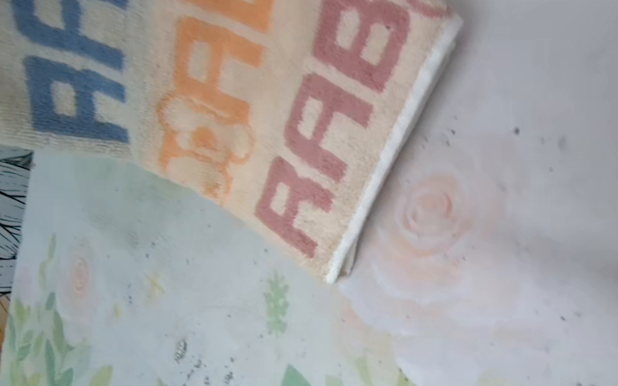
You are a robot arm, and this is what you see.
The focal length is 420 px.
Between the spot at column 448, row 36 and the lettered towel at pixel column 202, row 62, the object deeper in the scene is the lettered towel at pixel column 202, row 62.
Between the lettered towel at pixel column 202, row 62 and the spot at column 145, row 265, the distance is 19 cm.
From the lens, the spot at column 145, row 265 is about 37 cm away.
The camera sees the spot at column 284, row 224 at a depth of 23 cm.
